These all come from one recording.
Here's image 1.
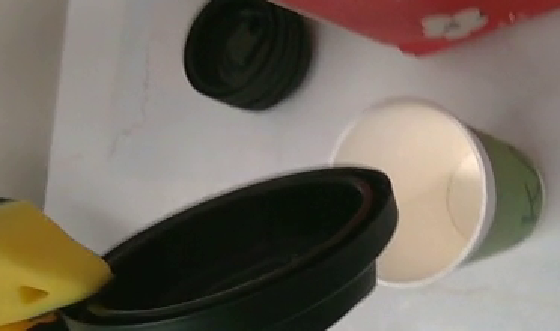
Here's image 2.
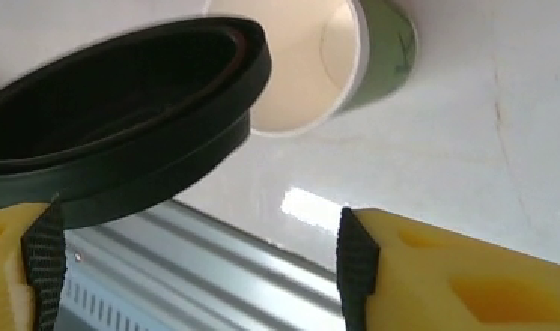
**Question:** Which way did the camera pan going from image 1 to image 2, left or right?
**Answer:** right

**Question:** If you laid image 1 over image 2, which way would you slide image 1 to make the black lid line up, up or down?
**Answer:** up

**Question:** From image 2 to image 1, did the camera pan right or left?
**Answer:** left

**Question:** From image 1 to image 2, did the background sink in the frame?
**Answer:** no

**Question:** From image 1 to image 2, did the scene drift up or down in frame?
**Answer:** up

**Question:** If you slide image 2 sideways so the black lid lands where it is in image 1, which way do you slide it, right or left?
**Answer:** right

